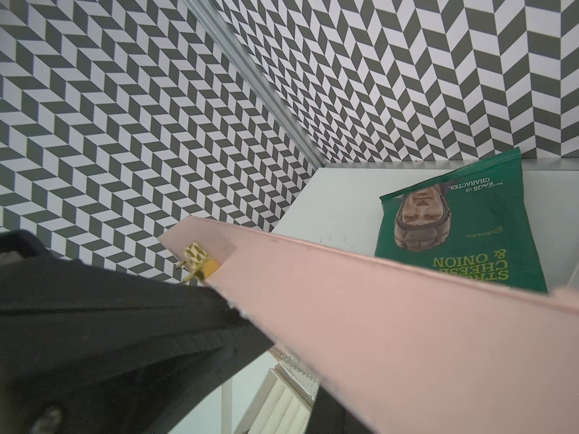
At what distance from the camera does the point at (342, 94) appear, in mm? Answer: Depth: 422 mm.
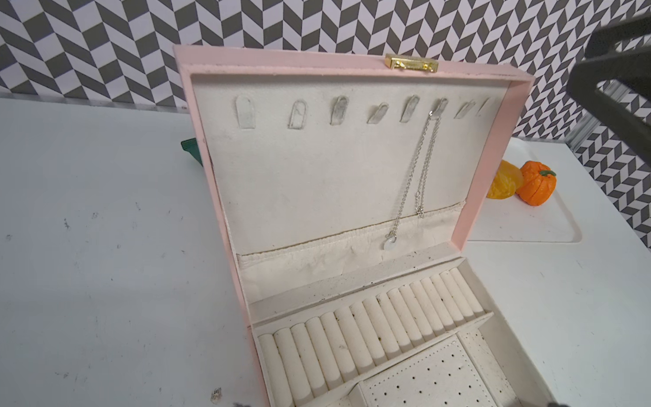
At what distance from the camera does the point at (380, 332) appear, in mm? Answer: Depth: 276 mm.
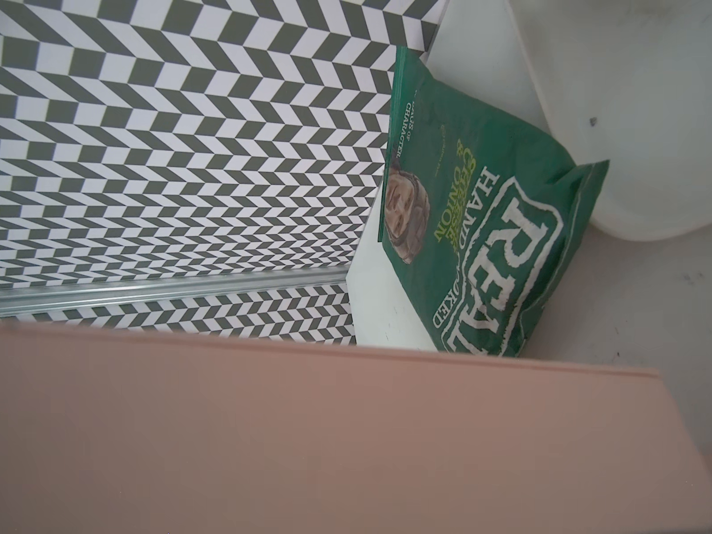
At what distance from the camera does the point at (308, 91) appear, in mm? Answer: Depth: 319 mm.
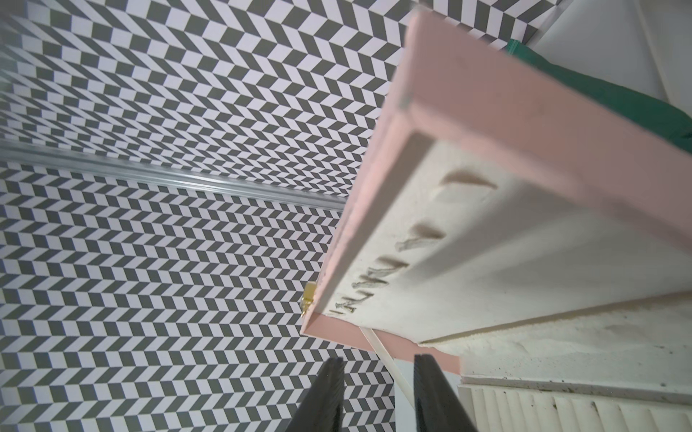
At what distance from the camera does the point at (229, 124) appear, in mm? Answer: Depth: 453 mm.
